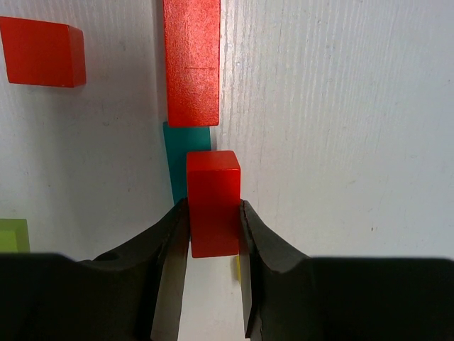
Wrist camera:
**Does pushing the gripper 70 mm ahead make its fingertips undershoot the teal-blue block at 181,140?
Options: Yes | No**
No

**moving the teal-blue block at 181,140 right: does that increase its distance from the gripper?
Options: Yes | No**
No

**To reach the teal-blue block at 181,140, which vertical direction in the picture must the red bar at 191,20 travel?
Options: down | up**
down

